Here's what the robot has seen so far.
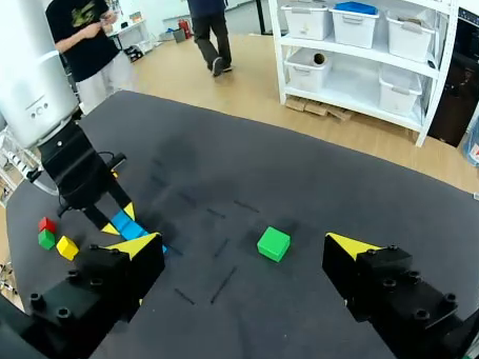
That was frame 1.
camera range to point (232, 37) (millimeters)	2997
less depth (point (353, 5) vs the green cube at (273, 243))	green cube at (273, 243)
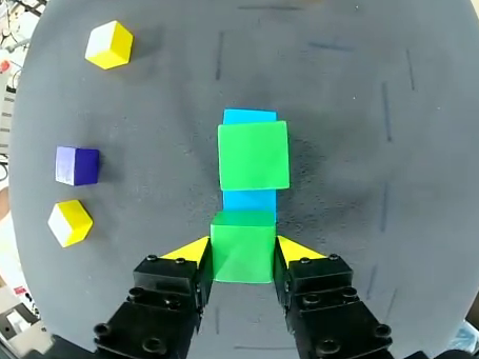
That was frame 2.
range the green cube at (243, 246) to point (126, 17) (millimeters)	227
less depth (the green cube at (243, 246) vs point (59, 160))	green cube at (243, 246)
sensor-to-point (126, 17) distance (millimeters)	155
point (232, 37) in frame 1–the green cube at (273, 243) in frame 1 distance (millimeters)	3584
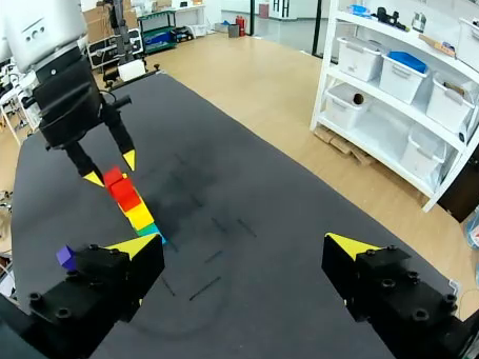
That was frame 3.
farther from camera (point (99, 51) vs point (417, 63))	point (99, 51)
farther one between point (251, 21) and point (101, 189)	point (251, 21)
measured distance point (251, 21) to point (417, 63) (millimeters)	3278
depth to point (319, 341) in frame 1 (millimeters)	197
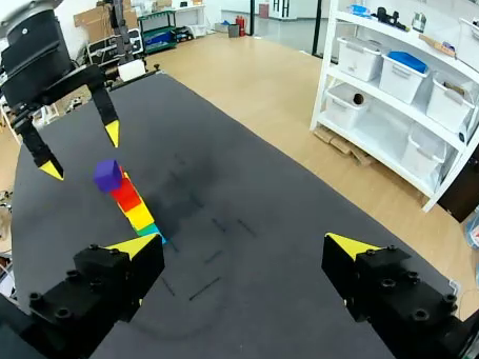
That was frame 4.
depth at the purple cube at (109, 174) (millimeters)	251
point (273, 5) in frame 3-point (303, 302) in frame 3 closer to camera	point (303, 302) in frame 3
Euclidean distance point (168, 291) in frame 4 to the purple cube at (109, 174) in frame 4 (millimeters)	189
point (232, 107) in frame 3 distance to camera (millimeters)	1895
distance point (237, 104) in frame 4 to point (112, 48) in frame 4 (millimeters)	1946
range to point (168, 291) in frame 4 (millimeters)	296
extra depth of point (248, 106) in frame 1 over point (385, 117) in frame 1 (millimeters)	543
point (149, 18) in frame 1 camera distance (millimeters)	3099
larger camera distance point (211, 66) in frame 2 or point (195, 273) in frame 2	point (211, 66) in frame 2
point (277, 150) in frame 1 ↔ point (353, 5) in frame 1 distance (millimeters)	1284
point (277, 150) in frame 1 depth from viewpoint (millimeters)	395
